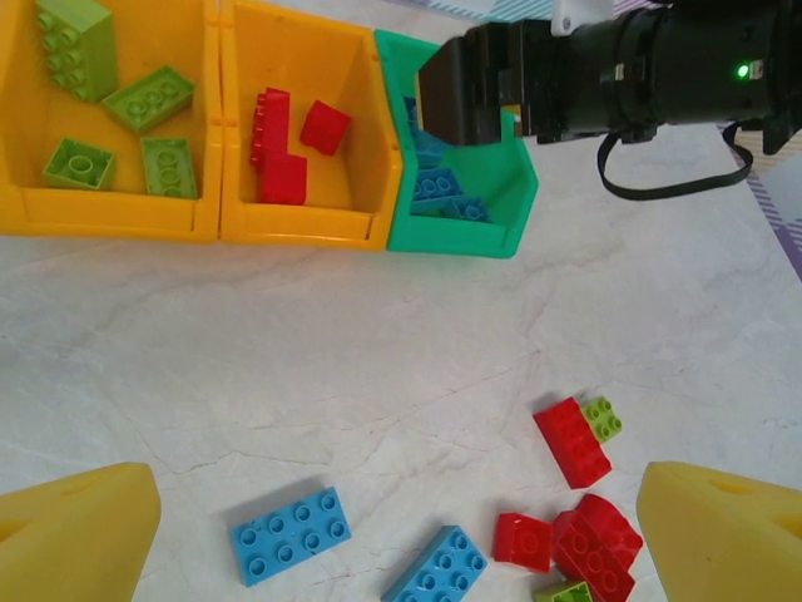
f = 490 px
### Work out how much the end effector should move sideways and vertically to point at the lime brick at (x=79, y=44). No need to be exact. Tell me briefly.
Shift it 20cm left and 8cm up.

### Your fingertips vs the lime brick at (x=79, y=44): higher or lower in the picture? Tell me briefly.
The fingertips are lower in the picture.

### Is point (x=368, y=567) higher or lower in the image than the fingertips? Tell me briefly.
In the image, point (x=368, y=567) appears lower than the fingertips.

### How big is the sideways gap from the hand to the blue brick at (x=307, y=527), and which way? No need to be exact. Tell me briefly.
Close to 5cm left.

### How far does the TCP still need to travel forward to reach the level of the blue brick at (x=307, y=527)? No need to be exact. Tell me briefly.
Roughly 13cm.

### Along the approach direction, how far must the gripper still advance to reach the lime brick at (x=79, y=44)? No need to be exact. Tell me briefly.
29cm or so.

